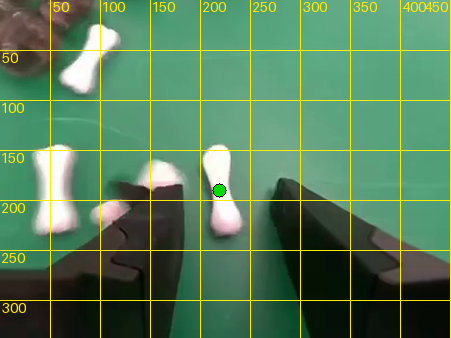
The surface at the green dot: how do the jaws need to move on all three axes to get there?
Roughly 4 mm to the left, 3 mm up and 2 mm back.
